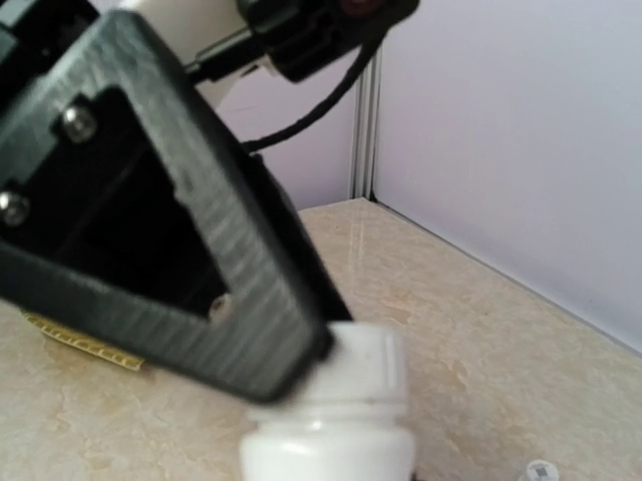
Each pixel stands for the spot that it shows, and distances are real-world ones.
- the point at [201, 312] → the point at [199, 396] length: 36.4 cm
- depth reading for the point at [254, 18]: 12.8 cm
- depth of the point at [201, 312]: 14.8 cm
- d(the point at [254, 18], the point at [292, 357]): 9.3 cm
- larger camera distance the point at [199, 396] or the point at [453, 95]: the point at [453, 95]
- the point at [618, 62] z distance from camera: 53.3 cm
